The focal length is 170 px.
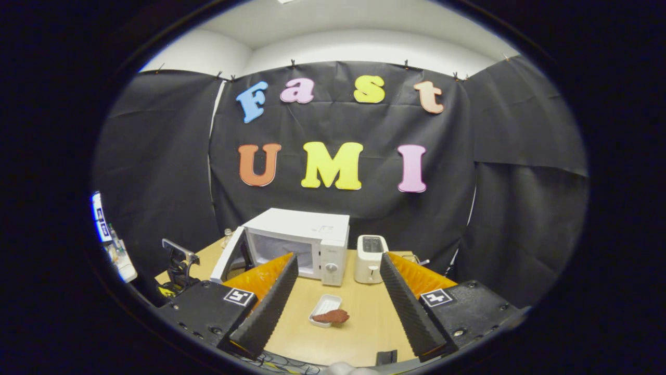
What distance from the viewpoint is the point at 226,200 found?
1.048 metres

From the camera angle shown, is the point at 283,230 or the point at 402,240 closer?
the point at 283,230

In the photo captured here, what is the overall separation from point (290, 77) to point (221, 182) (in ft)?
3.277

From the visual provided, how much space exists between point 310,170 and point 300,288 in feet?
2.420

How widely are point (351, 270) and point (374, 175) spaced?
23.62 inches

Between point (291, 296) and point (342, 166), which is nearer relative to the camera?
point (291, 296)

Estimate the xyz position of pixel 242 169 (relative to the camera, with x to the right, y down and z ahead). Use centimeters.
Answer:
(-63.7, -17.5, 100.4)

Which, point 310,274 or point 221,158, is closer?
point 310,274

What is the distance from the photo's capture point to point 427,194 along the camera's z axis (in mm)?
910

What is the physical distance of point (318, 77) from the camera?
0.893 metres

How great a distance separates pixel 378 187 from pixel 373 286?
0.611 m

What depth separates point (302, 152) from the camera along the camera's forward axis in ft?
3.280

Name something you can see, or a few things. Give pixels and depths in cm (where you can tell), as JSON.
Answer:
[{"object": "food", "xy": [331, 316]}, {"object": "toaster", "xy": [370, 259], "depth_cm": 56.5}, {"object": "microwave", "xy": [312, 229], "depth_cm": 61.8}]

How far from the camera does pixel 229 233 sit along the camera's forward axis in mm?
587

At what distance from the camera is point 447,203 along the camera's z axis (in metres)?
0.897

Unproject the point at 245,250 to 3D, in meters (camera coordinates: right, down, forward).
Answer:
(-0.363, 0.267, 0.563)

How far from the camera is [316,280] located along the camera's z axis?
0.603 meters

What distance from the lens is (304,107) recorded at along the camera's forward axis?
0.940 meters
